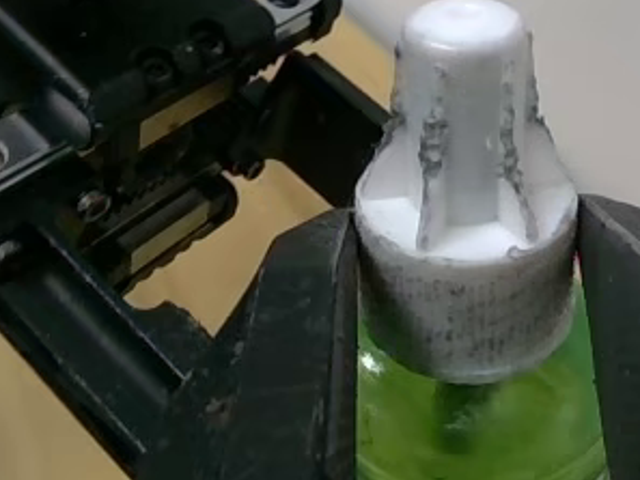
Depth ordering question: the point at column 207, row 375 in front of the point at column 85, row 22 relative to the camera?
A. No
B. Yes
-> B
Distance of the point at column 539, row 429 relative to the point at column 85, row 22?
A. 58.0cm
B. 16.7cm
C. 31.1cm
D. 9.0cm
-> D
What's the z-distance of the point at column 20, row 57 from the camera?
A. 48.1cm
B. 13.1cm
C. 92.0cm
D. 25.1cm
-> B
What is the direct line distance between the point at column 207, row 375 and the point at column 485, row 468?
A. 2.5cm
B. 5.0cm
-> B
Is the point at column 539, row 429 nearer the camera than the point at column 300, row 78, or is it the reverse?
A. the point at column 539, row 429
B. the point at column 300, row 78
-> A
